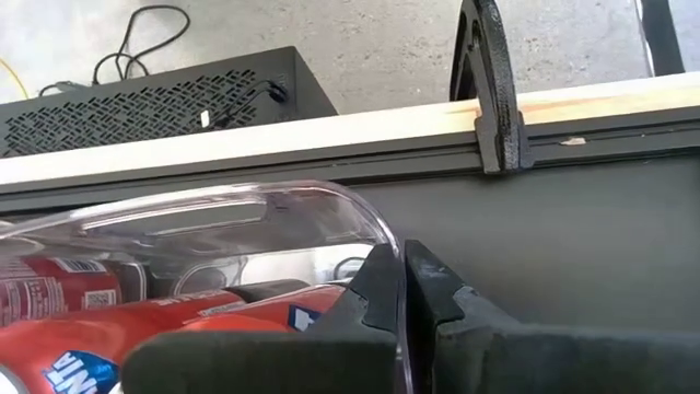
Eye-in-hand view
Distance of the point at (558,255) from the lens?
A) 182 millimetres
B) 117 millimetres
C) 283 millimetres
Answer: A
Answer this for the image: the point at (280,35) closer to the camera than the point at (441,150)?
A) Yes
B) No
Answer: B
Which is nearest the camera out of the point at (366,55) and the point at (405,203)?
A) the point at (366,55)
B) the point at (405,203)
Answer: B
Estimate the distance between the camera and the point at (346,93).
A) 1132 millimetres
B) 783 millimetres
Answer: A
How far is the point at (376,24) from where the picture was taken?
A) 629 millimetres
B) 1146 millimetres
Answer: B
